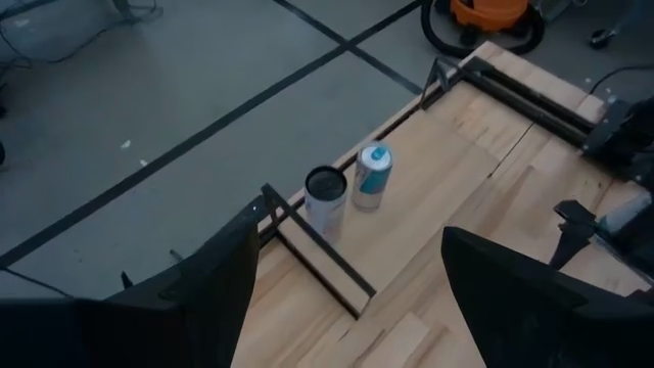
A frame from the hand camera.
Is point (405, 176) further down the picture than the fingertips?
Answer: No
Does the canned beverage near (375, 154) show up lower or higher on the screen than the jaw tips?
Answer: Higher
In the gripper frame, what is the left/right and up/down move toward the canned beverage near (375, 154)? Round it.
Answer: 0.06 meters to the right; 0.06 meters down
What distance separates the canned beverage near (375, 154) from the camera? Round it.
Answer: Approx. 0.48 meters
